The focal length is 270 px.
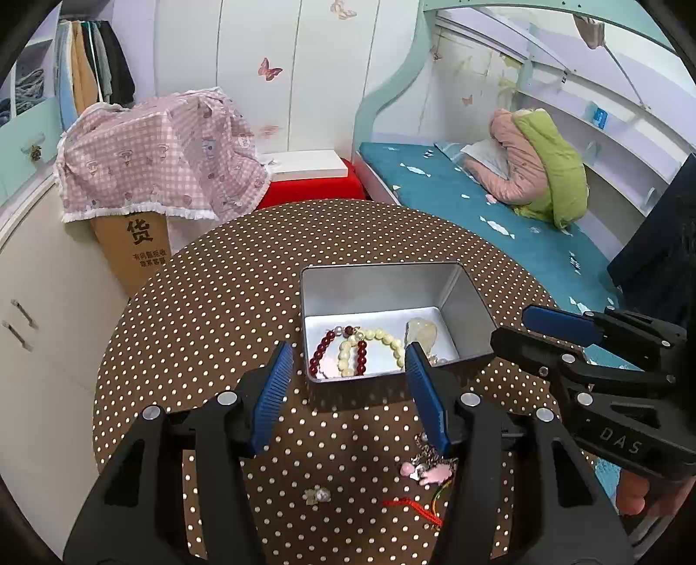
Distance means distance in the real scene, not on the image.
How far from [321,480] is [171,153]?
804mm

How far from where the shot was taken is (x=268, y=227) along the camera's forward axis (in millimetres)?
347

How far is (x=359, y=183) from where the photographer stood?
1274 millimetres

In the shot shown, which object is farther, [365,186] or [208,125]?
[365,186]

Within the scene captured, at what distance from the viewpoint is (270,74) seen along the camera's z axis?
1024mm

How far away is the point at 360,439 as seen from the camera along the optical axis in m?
0.179

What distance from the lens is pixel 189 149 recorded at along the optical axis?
70.1 cm

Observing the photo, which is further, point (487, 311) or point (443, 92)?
point (443, 92)

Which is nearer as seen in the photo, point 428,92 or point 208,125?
point 208,125

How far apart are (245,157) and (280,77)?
49.2cm

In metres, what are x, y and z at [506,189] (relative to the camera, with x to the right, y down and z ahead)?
(0.771, -0.438, 1.082)

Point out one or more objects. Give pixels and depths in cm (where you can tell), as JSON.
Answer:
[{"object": "red cord", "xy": [426, 514]}, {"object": "open silver tin", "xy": [383, 283], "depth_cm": 23.2}, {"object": "silver chain", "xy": [427, 464]}, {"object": "pink checked cloth", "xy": [157, 170], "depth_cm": 59.0}, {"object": "dark red bead bracelet", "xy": [322, 350]}, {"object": "cream bead bracelet", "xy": [374, 336]}]

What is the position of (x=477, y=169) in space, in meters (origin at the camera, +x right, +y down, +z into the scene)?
(0.701, -0.595, 1.235)

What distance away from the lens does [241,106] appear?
3.638 feet

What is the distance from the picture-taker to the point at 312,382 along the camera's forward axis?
144 mm

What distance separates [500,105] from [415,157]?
0.875 metres

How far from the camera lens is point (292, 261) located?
1.007 feet

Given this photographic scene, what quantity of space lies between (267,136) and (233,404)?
1.528 m
